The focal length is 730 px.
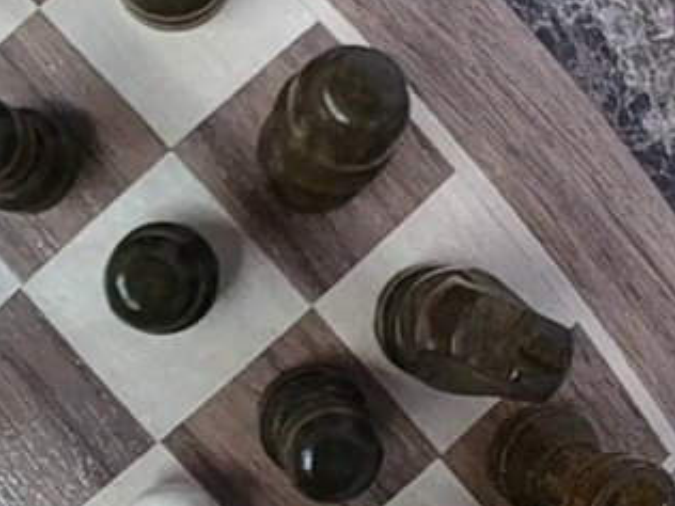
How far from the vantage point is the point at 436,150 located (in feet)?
0.360

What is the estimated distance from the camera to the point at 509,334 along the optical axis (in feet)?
0.240

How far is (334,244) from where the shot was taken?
10.7 cm

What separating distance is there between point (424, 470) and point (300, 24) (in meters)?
0.070

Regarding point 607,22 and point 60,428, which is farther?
point 607,22

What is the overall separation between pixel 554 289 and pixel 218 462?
0.058 metres

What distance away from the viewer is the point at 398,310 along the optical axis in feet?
0.311

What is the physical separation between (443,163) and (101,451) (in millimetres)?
67

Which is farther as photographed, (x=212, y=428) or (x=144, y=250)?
(x=212, y=428)

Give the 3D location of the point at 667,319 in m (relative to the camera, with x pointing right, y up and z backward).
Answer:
(0.056, -0.011, -0.116)

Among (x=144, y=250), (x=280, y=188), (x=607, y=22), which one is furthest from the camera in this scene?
(x=607, y=22)

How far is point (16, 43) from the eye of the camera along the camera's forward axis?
100 millimetres

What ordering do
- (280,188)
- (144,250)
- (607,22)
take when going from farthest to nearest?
(607,22) > (280,188) > (144,250)

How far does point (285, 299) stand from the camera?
106 millimetres

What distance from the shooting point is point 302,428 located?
0.268 ft

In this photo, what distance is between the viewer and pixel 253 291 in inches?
4.13

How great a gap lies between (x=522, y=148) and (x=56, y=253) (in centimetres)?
7.2

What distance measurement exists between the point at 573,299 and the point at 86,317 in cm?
7.5

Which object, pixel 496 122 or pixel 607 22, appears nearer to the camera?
pixel 496 122

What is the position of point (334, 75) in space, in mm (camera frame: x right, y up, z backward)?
(0, 16, -65)

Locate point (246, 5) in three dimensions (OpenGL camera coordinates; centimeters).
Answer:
(-1.3, 3.7, -10.5)

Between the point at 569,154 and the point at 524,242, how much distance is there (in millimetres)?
16

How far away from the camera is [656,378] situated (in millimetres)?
115
